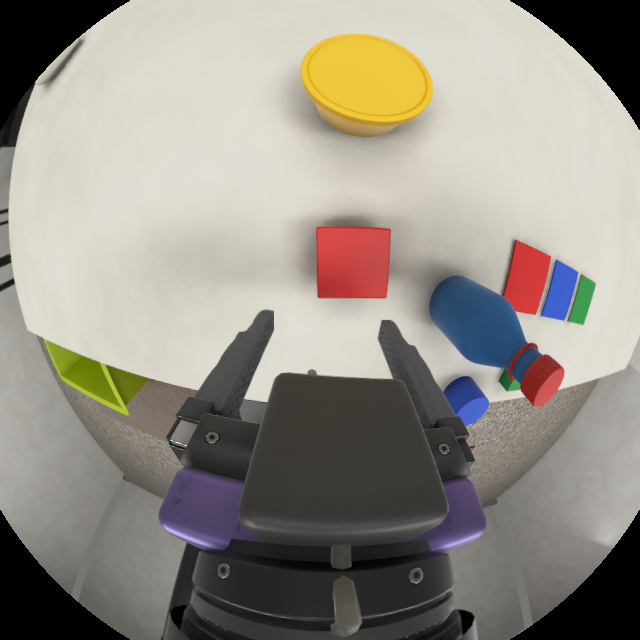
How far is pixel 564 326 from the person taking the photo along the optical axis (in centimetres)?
24.2

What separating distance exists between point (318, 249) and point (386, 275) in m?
0.060

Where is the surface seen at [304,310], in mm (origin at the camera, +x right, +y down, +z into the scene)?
(-17, -10, 246)

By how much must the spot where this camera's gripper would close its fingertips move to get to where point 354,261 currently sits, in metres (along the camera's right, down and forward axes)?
(0.022, -0.050, 0.005)

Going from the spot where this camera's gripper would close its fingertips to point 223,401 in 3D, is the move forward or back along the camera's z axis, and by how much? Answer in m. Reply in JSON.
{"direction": "back", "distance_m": 0.090}

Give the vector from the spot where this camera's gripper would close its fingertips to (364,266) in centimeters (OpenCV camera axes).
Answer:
(3.0, -4.7, 0.7)

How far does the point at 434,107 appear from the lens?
0.465ft

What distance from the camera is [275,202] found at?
0.199m

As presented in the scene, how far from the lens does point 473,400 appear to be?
0.783 ft

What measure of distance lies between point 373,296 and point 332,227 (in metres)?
0.067

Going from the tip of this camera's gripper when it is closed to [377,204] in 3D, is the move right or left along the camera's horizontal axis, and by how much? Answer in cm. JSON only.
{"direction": "right", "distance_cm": 5.2}

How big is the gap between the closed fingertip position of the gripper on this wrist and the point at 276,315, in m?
0.098

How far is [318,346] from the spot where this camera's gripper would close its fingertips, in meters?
0.101

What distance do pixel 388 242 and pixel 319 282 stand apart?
0.065 m

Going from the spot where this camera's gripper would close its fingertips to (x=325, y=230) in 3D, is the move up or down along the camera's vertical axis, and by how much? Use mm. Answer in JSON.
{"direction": "up", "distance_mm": 73}

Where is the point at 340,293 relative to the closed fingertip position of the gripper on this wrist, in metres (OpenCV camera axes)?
(0.012, -0.026, 0.017)

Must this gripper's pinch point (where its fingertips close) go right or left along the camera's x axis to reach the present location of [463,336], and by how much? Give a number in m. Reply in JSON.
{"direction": "right", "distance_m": 0.118}

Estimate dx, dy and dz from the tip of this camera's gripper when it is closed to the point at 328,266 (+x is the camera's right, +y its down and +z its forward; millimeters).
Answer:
(1, -47, 8)

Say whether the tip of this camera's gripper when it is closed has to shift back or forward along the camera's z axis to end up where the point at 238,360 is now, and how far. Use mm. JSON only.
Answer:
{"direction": "back", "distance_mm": 66}

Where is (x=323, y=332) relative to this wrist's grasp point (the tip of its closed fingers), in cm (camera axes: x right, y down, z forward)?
(-0.1, 1.1, 8.9)
